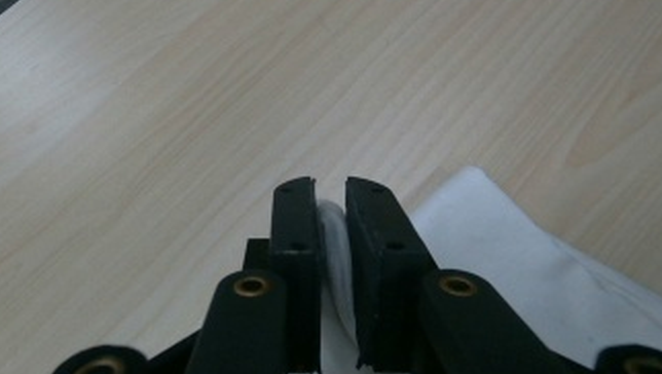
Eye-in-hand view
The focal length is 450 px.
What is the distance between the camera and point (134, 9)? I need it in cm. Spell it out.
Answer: twenty-nine centimetres
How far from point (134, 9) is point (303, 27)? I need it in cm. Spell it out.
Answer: twelve centimetres
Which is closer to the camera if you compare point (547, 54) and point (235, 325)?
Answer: point (235, 325)
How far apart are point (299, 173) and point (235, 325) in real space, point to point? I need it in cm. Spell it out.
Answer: eighteen centimetres
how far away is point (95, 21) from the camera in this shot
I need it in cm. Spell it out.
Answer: twenty-nine centimetres
